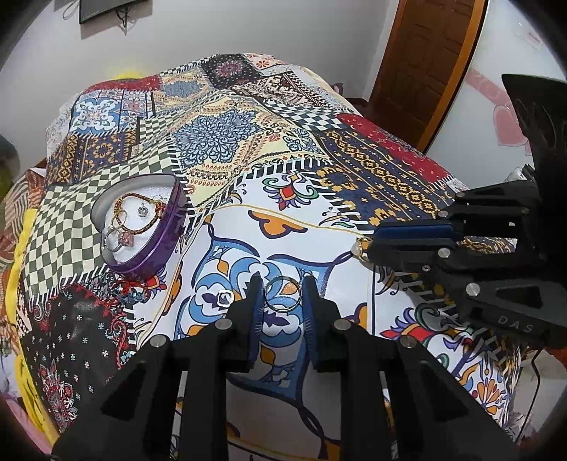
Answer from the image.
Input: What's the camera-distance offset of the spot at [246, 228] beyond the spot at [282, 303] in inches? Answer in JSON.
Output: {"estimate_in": 1.2}
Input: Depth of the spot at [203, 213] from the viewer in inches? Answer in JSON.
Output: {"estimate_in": 7.5}
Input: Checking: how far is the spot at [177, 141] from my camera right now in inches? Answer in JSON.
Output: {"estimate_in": 9.7}
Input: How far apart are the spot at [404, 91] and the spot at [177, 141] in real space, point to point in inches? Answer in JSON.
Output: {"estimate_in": 78.6}
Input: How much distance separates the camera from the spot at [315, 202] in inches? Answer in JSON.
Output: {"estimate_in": 6.9}
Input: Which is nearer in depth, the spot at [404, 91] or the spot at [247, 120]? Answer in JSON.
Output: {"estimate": "spot at [247, 120]"}
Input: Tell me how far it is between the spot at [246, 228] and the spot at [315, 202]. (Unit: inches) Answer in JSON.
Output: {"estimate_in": 2.4}
